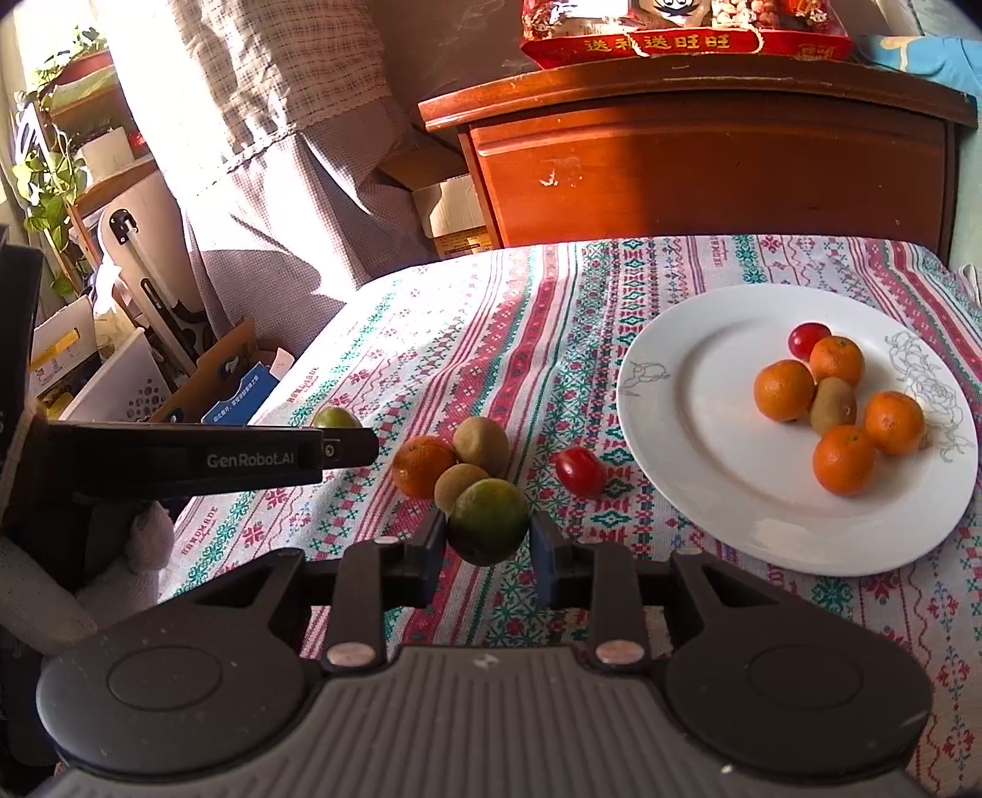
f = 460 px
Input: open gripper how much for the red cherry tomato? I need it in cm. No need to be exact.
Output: about 3 centimetres
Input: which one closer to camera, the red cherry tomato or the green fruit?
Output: the green fruit
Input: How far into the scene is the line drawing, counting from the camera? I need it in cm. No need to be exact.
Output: about 23 centimetres
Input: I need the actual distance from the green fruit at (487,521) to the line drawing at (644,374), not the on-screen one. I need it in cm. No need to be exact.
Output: about 13 centimetres
